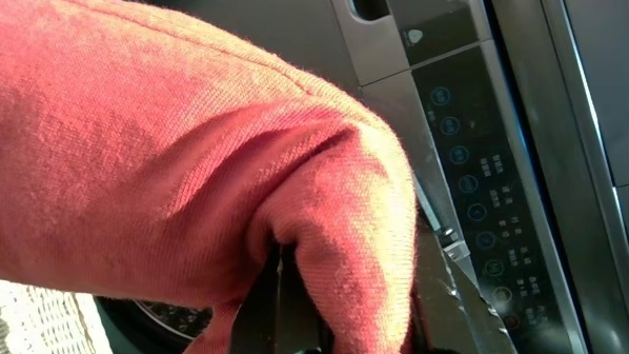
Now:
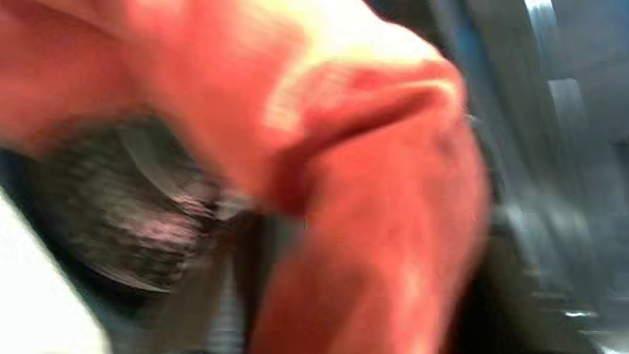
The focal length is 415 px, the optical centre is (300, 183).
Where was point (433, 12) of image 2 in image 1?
[497, 110]
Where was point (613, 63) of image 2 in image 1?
out of view
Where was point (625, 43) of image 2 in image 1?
out of view
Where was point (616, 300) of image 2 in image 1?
out of view
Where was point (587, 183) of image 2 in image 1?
out of view
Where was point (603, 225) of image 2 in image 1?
out of view
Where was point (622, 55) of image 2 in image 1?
out of view
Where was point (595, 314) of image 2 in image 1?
out of view
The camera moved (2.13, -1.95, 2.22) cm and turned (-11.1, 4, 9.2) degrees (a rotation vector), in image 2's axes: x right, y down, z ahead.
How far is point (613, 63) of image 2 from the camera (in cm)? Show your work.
In image 1: out of view, so can't triangulate
Depth by eye ≈ 26.9 cm
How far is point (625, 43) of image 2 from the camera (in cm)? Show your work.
In image 1: out of view, so can't triangulate
Depth by eye ≈ 26.3 cm
